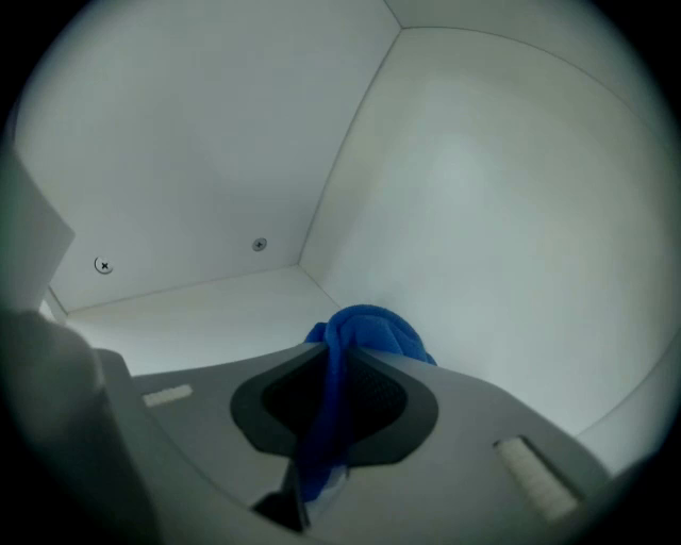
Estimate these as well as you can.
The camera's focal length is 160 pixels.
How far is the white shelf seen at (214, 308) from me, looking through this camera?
4.5 in
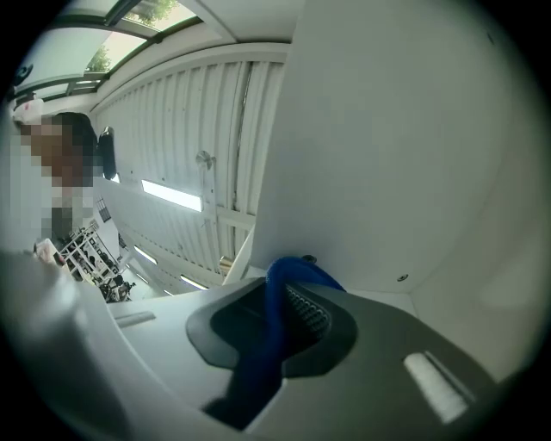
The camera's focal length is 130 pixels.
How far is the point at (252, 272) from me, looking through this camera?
5.2 in
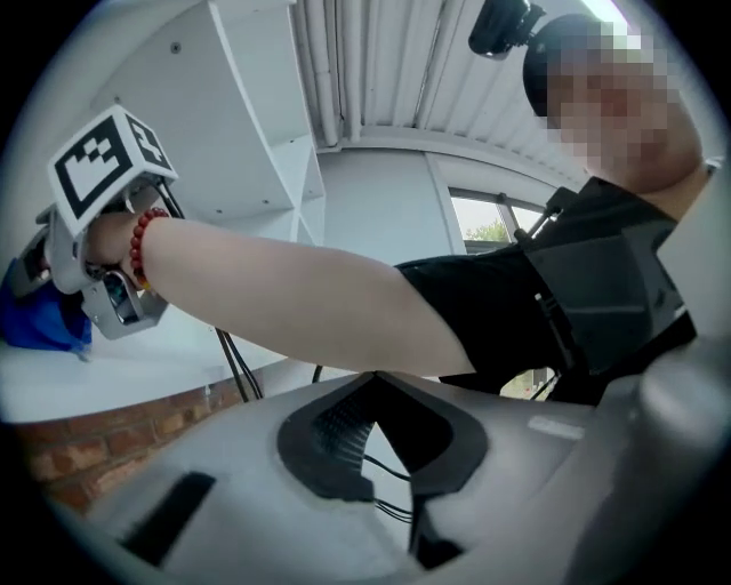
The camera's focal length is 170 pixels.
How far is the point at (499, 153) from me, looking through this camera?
46.0 in
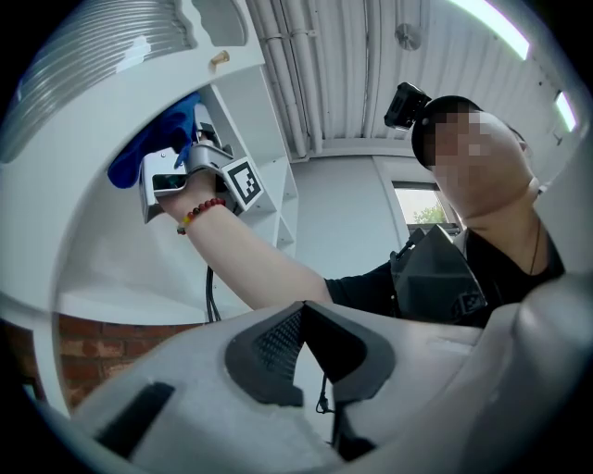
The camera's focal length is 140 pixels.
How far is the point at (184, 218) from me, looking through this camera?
5.2 in
